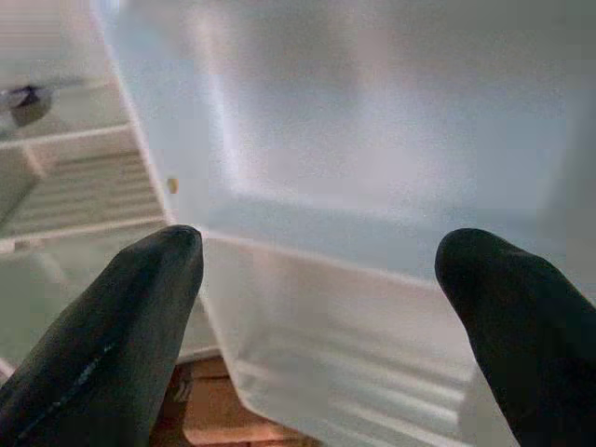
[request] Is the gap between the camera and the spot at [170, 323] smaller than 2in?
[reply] No.
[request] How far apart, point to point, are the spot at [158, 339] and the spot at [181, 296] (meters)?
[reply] About 0.013m.
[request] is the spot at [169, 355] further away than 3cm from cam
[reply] Yes.
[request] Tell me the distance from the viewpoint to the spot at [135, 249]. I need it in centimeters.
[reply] About 7.9cm.
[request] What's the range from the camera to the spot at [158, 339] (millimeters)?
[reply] About 74mm.
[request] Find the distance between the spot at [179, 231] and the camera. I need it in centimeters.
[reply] About 9.4cm.
